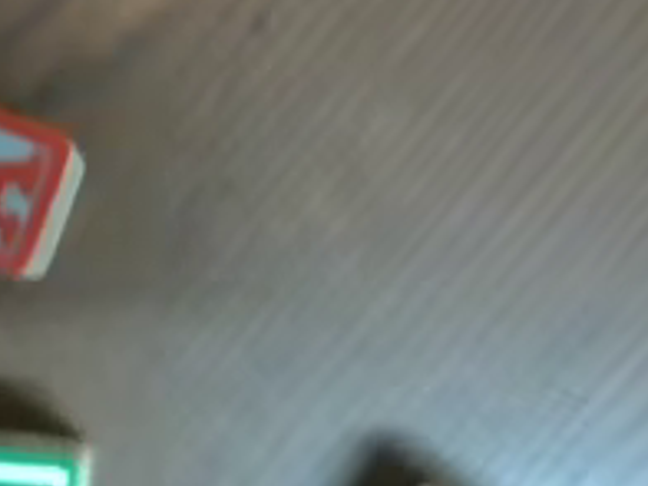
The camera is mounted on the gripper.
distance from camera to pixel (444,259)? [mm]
Looks like 252 mm.

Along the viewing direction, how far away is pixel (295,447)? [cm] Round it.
The camera is 24 cm from pixel (295,447).

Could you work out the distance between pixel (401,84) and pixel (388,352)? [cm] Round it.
Roughly 6 cm in a straight line.

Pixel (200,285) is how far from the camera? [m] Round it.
Pixel (200,285) sits about 0.24 m away.

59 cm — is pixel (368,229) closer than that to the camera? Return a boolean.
true

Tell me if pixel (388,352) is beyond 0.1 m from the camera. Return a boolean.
true

